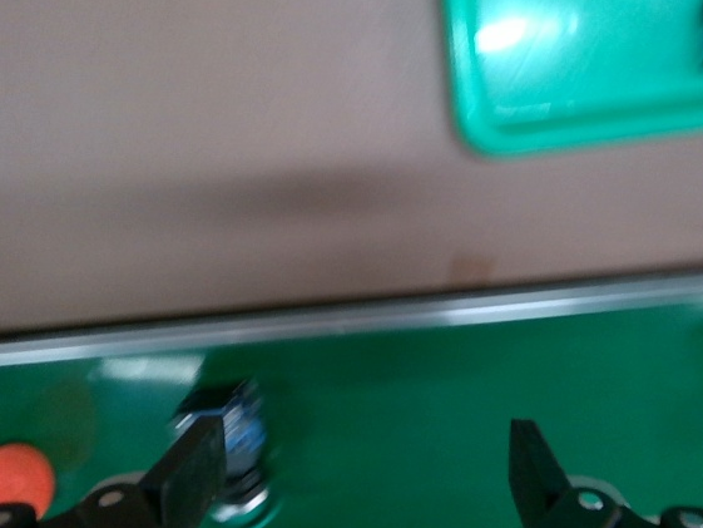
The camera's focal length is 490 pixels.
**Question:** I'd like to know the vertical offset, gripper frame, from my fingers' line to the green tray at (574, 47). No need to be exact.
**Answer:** Up: 17 cm

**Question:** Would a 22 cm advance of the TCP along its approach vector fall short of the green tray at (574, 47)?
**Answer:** No

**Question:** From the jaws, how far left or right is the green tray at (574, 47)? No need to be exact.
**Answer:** Right: 11 cm

